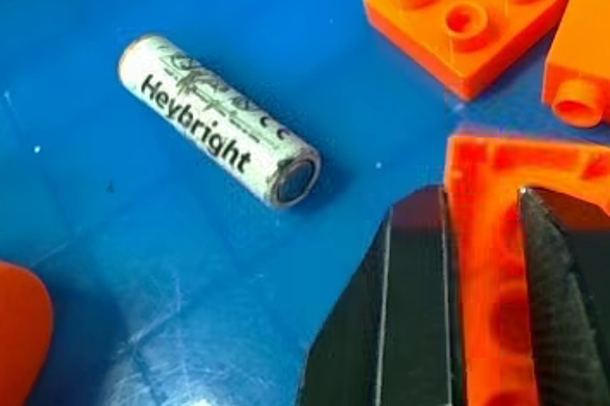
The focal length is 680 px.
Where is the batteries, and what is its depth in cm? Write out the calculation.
Pixel: (216, 119)
Endpoints: (197, 147), (239, 93)
Apparent span = sqrt((239 - 197)^2 + (147 - 93)^2) = 68 px
Real span ≈ 1.4 cm
Depth = focal length * real span / apparent span = 680 * 1.4 / 68 = 14.0 cm
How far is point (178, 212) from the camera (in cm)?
13.8
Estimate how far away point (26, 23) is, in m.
0.170
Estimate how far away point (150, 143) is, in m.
0.147
